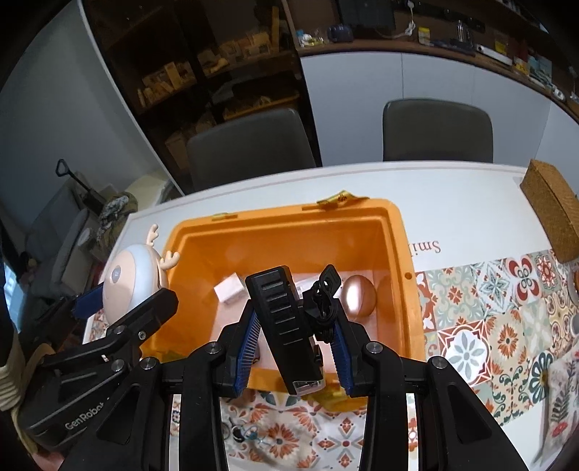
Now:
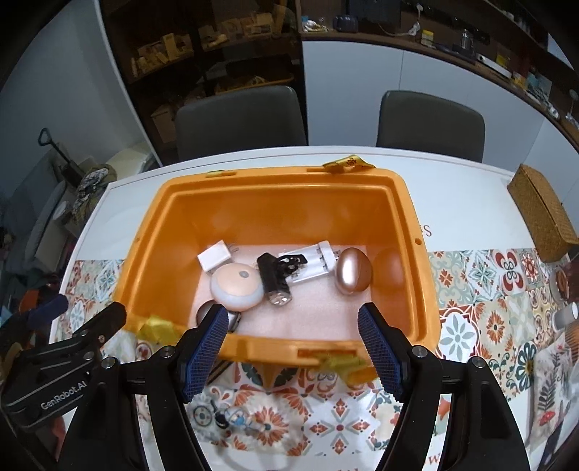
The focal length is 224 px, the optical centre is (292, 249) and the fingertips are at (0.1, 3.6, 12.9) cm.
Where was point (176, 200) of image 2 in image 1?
[188, 240]
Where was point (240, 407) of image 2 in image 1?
[254, 424]
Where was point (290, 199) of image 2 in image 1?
[292, 234]
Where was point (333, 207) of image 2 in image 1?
[336, 236]
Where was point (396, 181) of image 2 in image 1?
[390, 210]
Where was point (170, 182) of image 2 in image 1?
[182, 225]
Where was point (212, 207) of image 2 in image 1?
[222, 245]
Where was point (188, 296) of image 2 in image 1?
[207, 325]
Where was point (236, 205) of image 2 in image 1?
[243, 243]
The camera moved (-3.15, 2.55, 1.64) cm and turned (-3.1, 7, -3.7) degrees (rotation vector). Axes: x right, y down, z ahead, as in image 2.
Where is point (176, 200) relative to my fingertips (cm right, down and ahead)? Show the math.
In image 1: (188, 240)
Lens distortion: too large to triangulate
Estimated depth ≈ 25.8 cm
Right of the camera ≈ -15.2 cm
Down from the camera ≈ -6.4 cm
From the fingertips = (right, down, depth) - fingertips = (-15.2, -6.4, 25.8) - (0.1, 3.6, 12.9) = (-15.3, -10.0, 12.9) cm
Between the fingers? no
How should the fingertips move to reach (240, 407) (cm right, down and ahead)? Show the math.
In image 1: (254, 424)
Lens distortion: too large to triangulate
Estimated depth ≈ 23.4 cm
Right of the camera ≈ -6.9 cm
Down from the camera ≈ 20.8 cm
From the fingertips = (right, down, depth) - fingertips = (-6.9, 20.8, 23.4) - (0.1, 3.6, 12.9) = (-7.0, 17.2, 10.5) cm
Between the fingers? no
